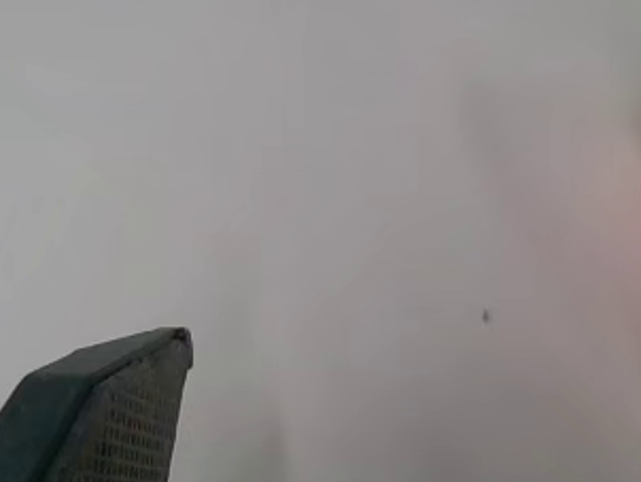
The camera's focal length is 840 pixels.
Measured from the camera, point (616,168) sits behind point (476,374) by 0.046 m.
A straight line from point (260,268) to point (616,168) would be 0.089 m long.
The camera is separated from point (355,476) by 0.135 m.
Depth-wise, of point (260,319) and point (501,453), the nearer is point (501,453).
